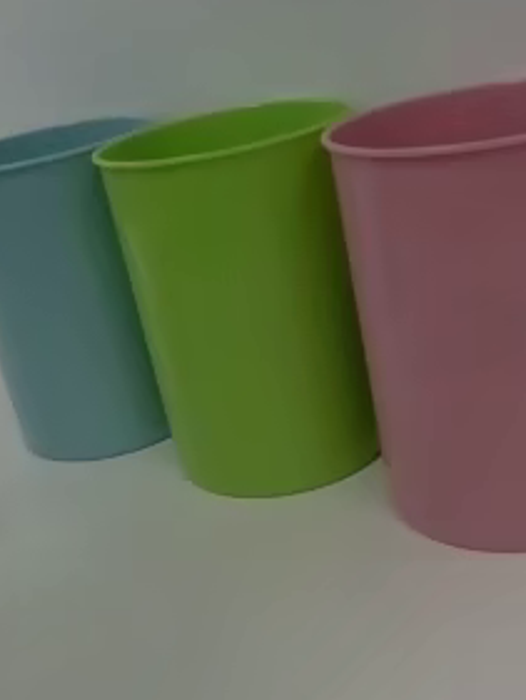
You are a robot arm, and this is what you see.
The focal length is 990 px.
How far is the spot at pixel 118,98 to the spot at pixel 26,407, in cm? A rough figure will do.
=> approximately 23 cm
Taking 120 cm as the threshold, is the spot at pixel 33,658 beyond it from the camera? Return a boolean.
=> false
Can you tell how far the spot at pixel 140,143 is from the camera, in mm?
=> approximately 629 mm
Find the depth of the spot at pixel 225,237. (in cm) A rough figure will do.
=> approximately 53 cm
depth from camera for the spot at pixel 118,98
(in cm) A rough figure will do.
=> approximately 72 cm
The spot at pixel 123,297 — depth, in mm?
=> approximately 648 mm
